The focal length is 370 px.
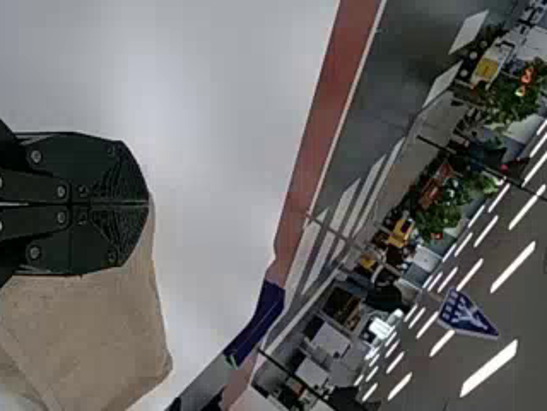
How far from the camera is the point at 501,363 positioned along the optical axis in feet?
14.472

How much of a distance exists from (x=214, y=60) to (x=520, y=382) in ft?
15.971

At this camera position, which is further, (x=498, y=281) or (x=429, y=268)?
(x=429, y=268)

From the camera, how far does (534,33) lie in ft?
29.197

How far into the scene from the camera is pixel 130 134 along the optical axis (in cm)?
32.1

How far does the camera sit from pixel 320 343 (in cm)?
847.9

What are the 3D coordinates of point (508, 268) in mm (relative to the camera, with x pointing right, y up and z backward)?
(3922, -1042, -6153)

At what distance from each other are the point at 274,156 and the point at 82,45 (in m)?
0.359

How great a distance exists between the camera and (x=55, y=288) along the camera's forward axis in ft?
1.037

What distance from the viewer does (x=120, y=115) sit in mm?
302

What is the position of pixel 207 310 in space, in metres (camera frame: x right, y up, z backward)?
(-0.123, -0.197, -0.692)

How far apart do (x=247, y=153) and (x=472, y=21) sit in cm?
654.3

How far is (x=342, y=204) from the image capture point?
4865mm

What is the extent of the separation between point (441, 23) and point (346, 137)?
206.2 cm

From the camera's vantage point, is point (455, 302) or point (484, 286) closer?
point (455, 302)

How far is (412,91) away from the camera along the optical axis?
4812 mm

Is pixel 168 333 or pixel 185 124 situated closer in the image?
pixel 185 124
